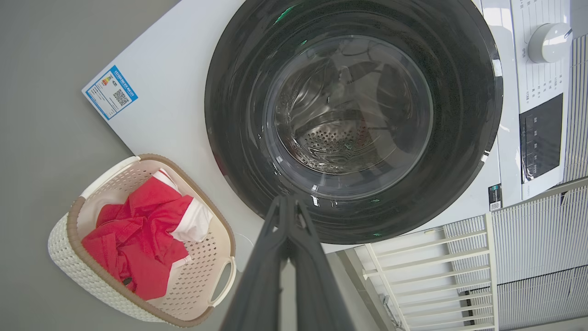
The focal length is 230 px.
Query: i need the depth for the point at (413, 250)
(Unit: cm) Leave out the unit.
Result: 125.9
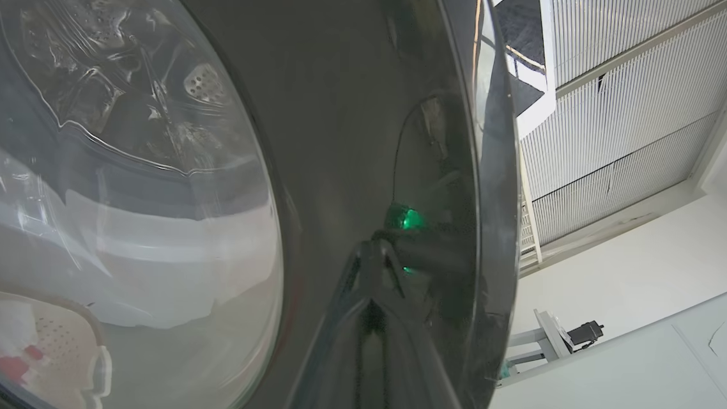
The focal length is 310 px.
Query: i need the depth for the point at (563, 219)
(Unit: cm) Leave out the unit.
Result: 192.3
